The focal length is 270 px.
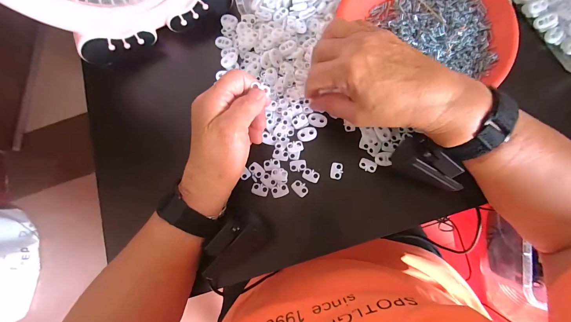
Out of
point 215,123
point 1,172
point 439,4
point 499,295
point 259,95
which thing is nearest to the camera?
point 215,123

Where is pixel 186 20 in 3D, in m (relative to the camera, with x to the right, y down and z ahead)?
(-0.124, -0.175, 0.339)

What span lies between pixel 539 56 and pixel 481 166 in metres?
0.211

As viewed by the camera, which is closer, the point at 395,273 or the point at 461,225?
the point at 395,273

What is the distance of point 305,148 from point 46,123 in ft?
5.192

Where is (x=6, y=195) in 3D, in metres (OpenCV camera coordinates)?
(-1.195, 0.148, 1.160)

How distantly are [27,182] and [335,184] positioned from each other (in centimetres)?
155.0

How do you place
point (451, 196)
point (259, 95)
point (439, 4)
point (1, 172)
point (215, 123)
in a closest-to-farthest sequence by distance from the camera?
1. point (215, 123)
2. point (259, 95)
3. point (451, 196)
4. point (439, 4)
5. point (1, 172)

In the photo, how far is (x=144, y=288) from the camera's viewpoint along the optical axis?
0.241 meters

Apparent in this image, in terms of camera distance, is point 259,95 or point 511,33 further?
point 511,33

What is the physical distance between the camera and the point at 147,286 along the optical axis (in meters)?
0.242

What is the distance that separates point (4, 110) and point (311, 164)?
59.36 inches

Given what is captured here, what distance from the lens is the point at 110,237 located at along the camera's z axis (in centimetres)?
31.2

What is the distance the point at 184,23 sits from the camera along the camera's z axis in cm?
34.1

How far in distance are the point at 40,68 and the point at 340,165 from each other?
161.0 cm

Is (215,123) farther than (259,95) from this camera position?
No

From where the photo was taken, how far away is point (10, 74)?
3.826 ft

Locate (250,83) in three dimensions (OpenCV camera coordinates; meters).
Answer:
(-0.033, -0.072, 0.251)

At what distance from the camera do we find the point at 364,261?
339 millimetres

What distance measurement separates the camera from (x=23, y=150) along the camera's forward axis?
1206 millimetres

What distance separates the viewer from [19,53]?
1.181 meters

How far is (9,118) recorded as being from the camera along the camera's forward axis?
116.4cm

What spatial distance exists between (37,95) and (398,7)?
5.306 feet
